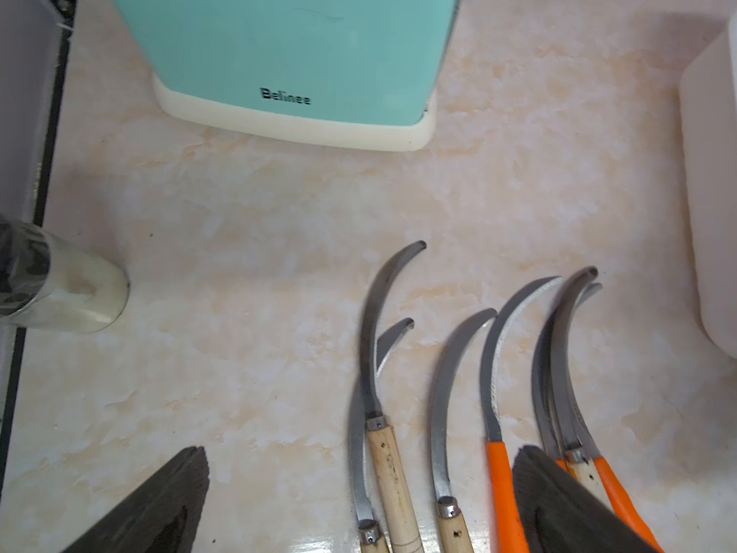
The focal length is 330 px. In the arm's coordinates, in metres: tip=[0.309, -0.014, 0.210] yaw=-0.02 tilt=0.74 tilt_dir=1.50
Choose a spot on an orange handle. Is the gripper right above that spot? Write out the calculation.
Orange handle: at (516, 549)
Where the gripper would land: (344, 407)
Gap right in the image ≈ 0.135 m
Gap up in the image ≈ -0.099 m
Image right, in the arm's axes = (cos(yaw), sin(yaw)) = (cos(-0.02), sin(-0.02)) = (1.000, -0.020)
Image up, in the arm's axes = (-sin(yaw), cos(yaw)) = (0.020, 1.000)
Move = gap right · image right + gap up · image up = 0.135 · (1.000, -0.020) + (-0.099) · (0.020, 1.000) = (0.133, -0.102) m
New position = tip + move = (0.309, -0.014) + (0.133, -0.102) = (0.442, -0.116) m
Length of the move = √(0.133² + (-0.102)²) = 0.168 m
Lined up (within 0.02 m)? 0.168 ≥ 0.02, so no
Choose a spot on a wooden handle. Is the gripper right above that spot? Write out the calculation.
Wooden handle: at (392, 486)
Where the gripper would land: (344, 407)
Gap right in the image ≈ 0.037 m
Gap up in the image ≈ -0.053 m
Image right, in the arm's axes = (cos(yaw), sin(yaw)) = (cos(-0.02), sin(-0.02)) = (1.000, -0.020)
Image up, in the arm's axes = (-sin(yaw), cos(yaw)) = (0.020, 1.000)
Move = gap right · image right + gap up · image up = 0.037 · (1.000, -0.020) + (-0.053) · (0.020, 1.000) = (0.036, -0.054) m
New position = tip + move = (0.309, -0.014) + (0.036, -0.054) = (0.345, -0.068) m
Length of the move = √(0.036² + (-0.054)²) = 0.065 m
Lined up (within 0.02 m)? 0.065 ≥ 0.02, so no
